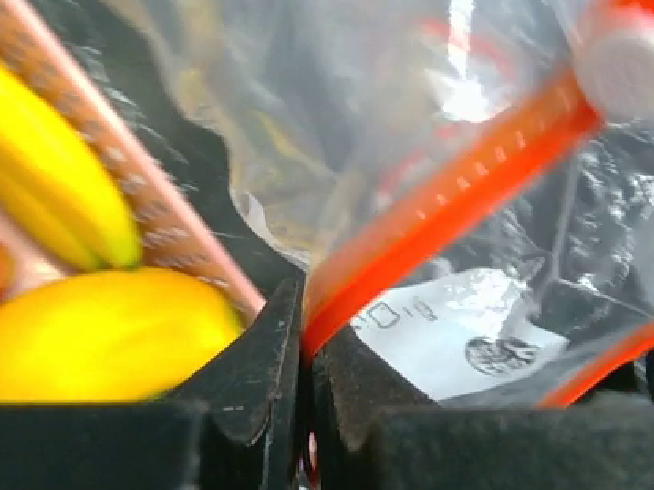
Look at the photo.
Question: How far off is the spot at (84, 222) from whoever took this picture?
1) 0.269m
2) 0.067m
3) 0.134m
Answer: 1

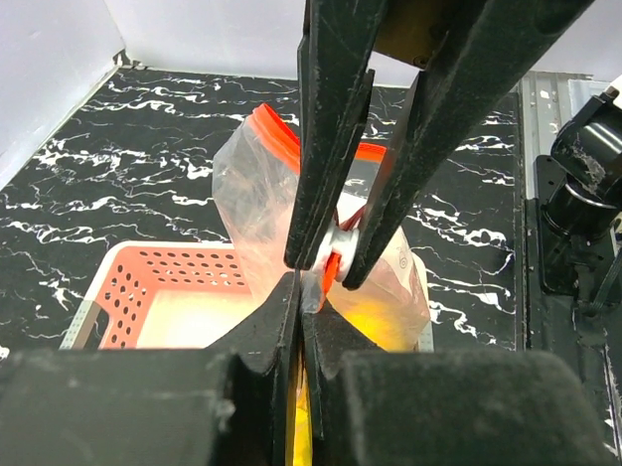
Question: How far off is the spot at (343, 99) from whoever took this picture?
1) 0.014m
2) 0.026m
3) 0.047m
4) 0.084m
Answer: 4

